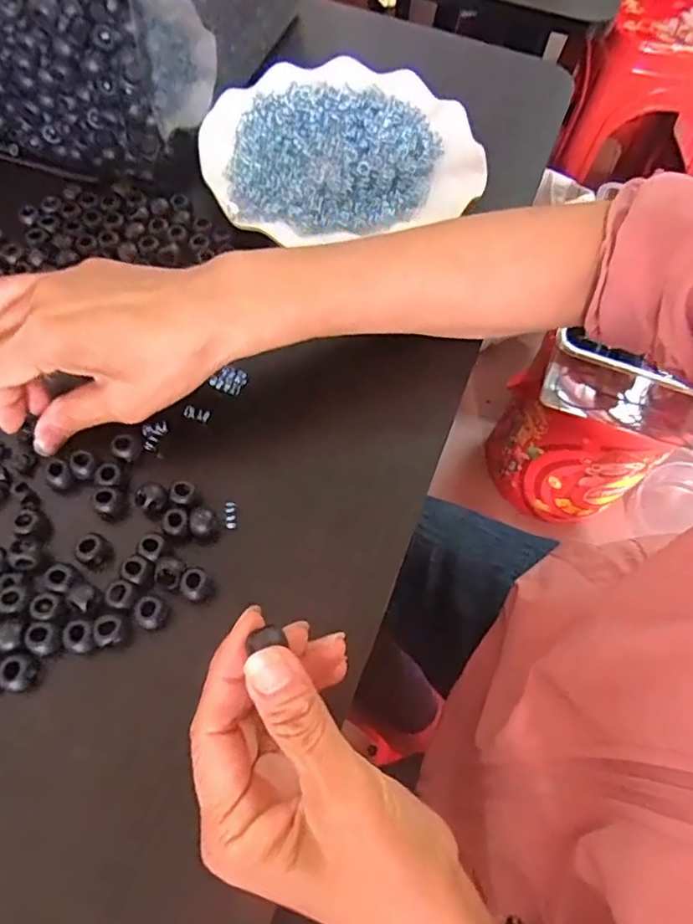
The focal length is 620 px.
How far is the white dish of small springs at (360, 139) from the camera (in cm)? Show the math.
Endpoints: (204, 180), (482, 146)
Real size ≈ 19.3 cm
Size in pixels = sqrt((482 - 204)^2 + (180 - 146)^2) = 280 px
Depth = focal length * real size / size in pixels = 620 * 19.3 / 280 = 42.7 cm
